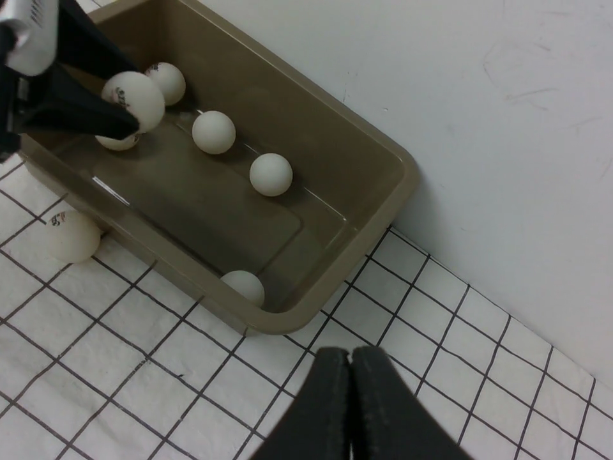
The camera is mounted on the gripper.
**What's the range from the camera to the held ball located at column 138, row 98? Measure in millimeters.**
387

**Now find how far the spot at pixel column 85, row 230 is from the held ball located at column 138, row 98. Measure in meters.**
0.118

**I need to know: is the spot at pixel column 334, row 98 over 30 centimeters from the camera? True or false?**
True

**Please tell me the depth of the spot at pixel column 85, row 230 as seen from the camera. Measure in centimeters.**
44.5

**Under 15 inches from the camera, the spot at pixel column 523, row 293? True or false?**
False

